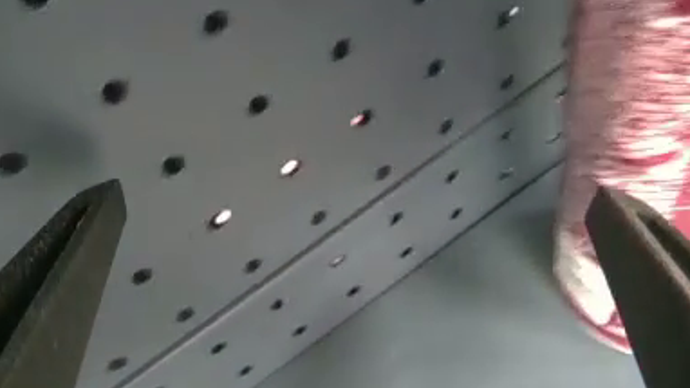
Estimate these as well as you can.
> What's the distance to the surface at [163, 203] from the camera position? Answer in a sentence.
Looking through the camera, the surface at [163, 203] is about 141 millimeters away.
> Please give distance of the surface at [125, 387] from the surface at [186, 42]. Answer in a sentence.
Measured in 3D, the distance from the surface at [125, 387] to the surface at [186, 42] is 113 millimeters.
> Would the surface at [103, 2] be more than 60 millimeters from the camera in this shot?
Yep.
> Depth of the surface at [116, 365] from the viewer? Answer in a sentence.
The photo places the surface at [116, 365] at a depth of 168 millimeters.
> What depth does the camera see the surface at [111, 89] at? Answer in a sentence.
From the viewpoint of this photo, the surface at [111, 89] is 117 millimeters away.
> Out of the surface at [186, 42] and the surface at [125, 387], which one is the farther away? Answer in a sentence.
Seen from the camera, of the surface at [186, 42] and the surface at [125, 387] the further one is the surface at [125, 387].
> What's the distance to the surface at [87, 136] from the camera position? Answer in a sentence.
In camera coordinates, the surface at [87, 136] has a depth of 118 millimeters.
